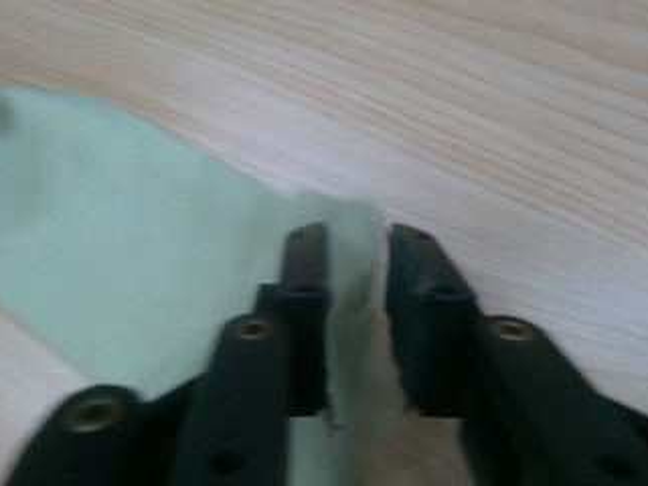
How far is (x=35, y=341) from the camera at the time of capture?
0.131m

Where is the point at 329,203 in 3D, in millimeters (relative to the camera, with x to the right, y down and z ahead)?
(2, -13, 140)

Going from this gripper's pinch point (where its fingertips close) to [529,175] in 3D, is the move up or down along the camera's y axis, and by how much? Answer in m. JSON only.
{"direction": "up", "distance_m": 0.028}

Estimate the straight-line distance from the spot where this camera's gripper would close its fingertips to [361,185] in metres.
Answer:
0.041

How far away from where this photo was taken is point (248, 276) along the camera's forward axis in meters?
0.123

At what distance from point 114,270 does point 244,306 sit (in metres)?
0.050

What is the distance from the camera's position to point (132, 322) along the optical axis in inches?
5.11

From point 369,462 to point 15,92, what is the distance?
0.604 feet

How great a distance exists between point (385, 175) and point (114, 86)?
0.113 m

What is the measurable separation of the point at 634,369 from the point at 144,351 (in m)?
0.128

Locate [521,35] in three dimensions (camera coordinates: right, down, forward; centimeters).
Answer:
(7.3, -7.7, 16.4)

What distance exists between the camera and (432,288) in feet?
0.235

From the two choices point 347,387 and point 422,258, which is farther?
point 347,387

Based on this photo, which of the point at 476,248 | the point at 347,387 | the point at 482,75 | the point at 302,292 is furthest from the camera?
the point at 482,75

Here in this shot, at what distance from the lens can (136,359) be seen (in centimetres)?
11.2

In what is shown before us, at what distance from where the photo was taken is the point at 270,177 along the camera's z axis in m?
0.148

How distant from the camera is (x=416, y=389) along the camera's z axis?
0.073 m

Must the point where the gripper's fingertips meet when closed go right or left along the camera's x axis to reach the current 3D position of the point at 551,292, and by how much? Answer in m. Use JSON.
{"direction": "right", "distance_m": 0.059}

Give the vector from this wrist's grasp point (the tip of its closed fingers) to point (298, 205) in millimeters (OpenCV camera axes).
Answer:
(-14, -18, 26)

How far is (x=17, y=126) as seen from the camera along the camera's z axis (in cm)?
15.9

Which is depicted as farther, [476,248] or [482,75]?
[482,75]

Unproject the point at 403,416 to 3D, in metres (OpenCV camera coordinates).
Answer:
(0.021, 0.045, 0.116)

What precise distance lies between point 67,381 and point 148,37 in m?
0.137

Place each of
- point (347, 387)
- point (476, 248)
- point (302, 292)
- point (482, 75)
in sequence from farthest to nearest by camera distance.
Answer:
point (482, 75)
point (476, 248)
point (347, 387)
point (302, 292)

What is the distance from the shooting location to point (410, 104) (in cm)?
15.6

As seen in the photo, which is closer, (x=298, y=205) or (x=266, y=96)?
(x=298, y=205)

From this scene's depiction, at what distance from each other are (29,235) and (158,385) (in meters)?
0.080
